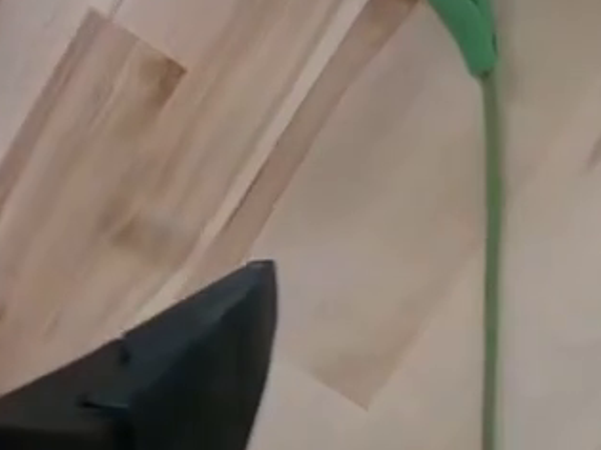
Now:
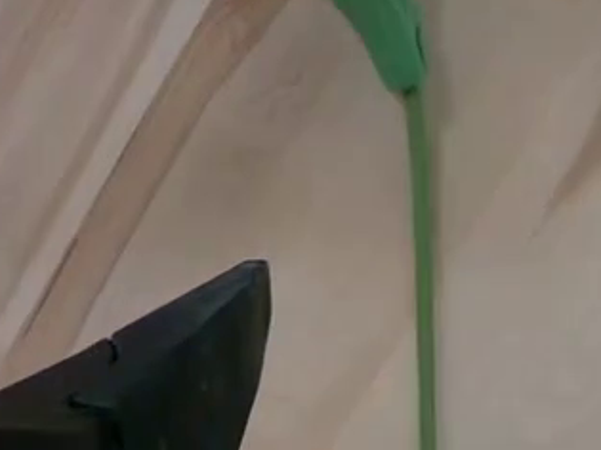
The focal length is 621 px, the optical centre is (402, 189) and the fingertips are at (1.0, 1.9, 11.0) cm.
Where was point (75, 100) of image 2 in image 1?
[269, 77]
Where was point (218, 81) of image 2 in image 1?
[359, 67]
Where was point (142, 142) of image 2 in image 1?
[308, 106]
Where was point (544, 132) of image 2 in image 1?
[583, 109]
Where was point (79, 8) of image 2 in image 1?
[276, 19]
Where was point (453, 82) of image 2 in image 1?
[519, 70]
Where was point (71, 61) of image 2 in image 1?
[268, 52]
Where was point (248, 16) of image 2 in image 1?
[381, 25]
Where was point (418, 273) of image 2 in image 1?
[488, 215]
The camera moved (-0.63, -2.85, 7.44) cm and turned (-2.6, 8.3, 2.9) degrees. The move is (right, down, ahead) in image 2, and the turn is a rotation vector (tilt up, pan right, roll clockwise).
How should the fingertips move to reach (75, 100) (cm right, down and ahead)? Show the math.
Same point in image 1: (269, 77)
Lens distortion: small
Corrected for the turn = (269, 77) rotated by (2.6, -8.3, -2.9) degrees = (163, 52)
Disparity in x = 163 − 75 = 88 px
Pixels from centre = 163 − 402 = -239 px
Depth = (focal length × move right − pixels from centre × move ahead) ÷ disparity = (621 × (-0.63) − (-239) × 7.44) ÷ 88 = (-391.23 − (-1778.16)) ÷ 88 = 1386.93 ÷ 88 = 15.8 cm
Right of the camera = (x − centre x) × depth ÷ focal length = (75 − 402) × 15.8 ÷ 621 = -8.3 cm
Down from the camera = (y − centre y) × depth ÷ focal length = (100 − 189) × 15.8 ÷ 621 = -2.3 cm
Offset = (right, down, depth) − fingertips = (-8.3, -2.3, 15.8) − (1.0, 1.9, 11.0) = (-9.3, -4.2, 4.8) cm
If I closed now, would that point be between the fingertips? no
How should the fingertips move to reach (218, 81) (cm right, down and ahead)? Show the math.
Same point in image 1: (359, 67)
Lens distortion: small
Corrected for the turn = (359, 67) rotated by (2.6, -8.3, -2.9) degrees = (259, 39)
Disparity in y = 39 − 81 = -42 px
Pixels from centre = 39 − 189 = -150 px
Depth = (focal length × move down − pixels from centre × move ahead) ÷ disparity = (621 × (-2.85) − (-150) × 7.44) ÷ (-42) = (-1769.85 − (-1116)) ÷ (-42) = -653.85 ÷ (-42) = 15.6 cm
Right of the camera = (x − centre x) × depth ÷ focal length = (218 − 402) × 15.6 ÷ 621 = -4.6 cm
Down from the camera = (y − centre y) × depth ÷ focal length = (81 − 189) × 15.6 ÷ 621 = -2.7 cm
Offset = (right, down, depth) − fingertips = (-4.6, -2.7, 15.6) − (1.0, 1.9, 11.0) = (-5.6, -4.6, 4.6) cm
If I closed now, would that point be between the fingertips? no
